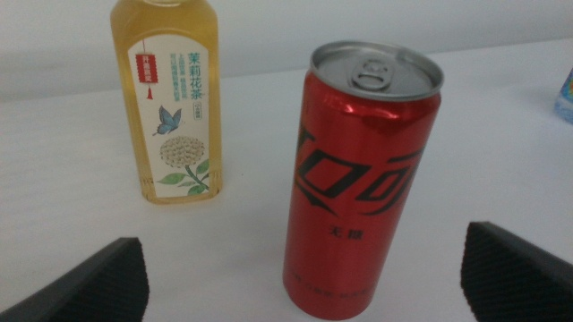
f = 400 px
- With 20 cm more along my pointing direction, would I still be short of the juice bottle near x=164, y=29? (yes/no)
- no
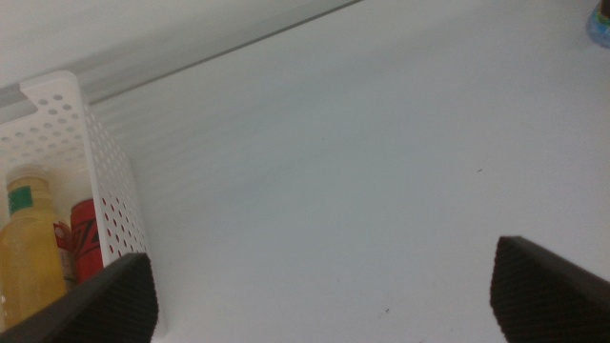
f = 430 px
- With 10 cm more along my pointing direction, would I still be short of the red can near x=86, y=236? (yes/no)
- yes
